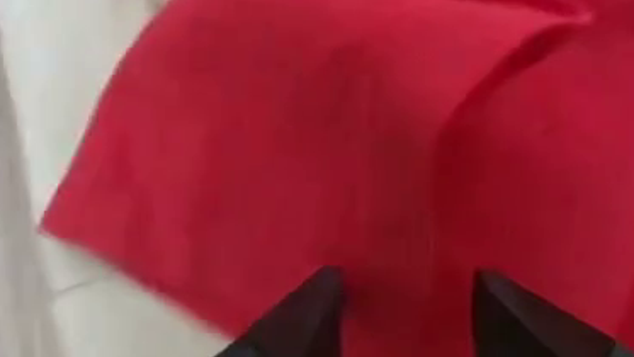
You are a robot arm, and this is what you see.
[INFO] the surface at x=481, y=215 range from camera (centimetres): 11.7
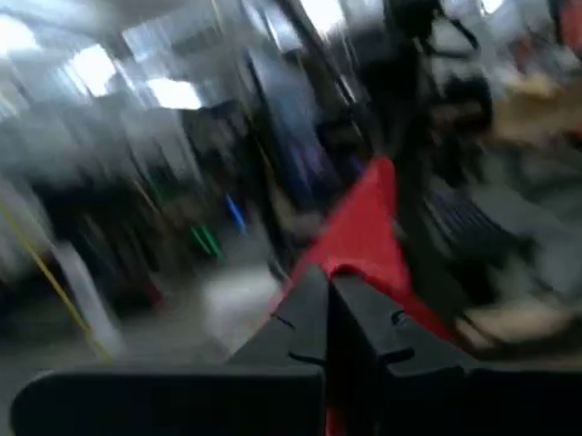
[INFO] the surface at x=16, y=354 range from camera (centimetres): 428.2
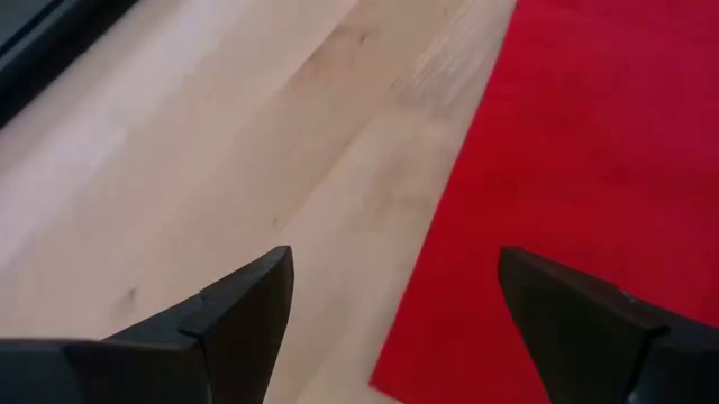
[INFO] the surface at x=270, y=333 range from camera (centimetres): 8.7
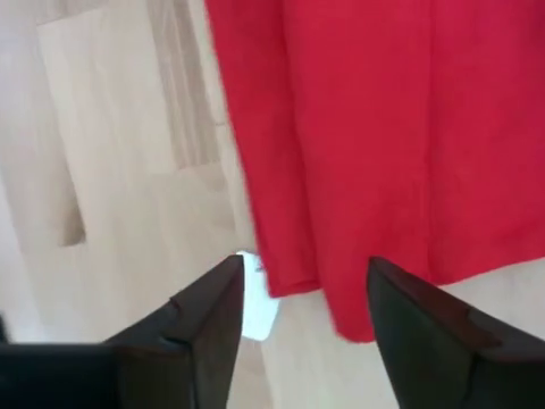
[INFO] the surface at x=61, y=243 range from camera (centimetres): 23.1
